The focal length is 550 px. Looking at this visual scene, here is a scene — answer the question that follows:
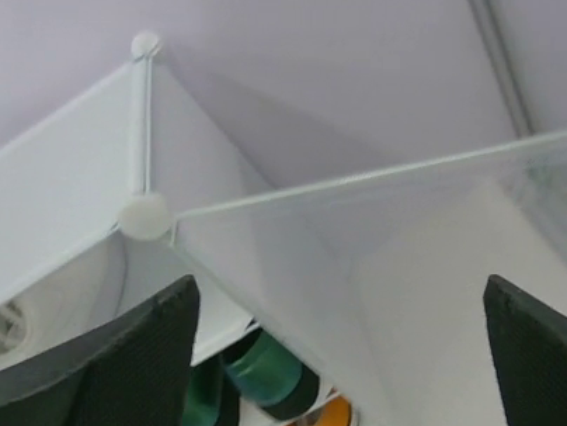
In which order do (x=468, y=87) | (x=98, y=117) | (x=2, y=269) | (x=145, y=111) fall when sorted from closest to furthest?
(x=2, y=269)
(x=145, y=111)
(x=98, y=117)
(x=468, y=87)

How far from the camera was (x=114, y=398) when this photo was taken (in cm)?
9.2

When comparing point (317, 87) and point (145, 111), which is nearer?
point (145, 111)

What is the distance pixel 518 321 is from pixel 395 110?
683 mm

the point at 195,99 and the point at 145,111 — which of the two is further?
the point at 195,99

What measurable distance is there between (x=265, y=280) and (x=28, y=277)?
201 mm

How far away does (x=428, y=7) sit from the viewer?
0.675 meters

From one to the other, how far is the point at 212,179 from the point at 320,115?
23.8 cm

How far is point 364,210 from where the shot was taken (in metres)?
0.858

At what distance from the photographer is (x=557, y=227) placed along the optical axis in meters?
0.749

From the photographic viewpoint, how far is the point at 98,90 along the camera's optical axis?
624 millimetres

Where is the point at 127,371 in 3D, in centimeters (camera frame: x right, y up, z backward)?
(-2.6, -2.7, -9.7)

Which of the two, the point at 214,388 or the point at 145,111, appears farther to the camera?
the point at 214,388

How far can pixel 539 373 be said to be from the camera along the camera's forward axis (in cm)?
9.3

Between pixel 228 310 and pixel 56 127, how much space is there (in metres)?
0.277

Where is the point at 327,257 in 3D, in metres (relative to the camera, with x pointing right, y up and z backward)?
(0.070, -0.070, -0.853)

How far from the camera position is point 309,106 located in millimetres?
729

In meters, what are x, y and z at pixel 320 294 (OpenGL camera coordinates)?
(0.048, -0.101, -0.683)

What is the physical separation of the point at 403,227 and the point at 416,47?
0.306 m

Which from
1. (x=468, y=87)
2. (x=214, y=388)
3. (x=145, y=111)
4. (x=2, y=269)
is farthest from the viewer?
(x=468, y=87)

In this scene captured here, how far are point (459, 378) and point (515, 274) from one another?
0.551 ft

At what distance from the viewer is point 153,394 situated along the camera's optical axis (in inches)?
4.25

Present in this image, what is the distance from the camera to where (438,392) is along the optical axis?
69.1 cm
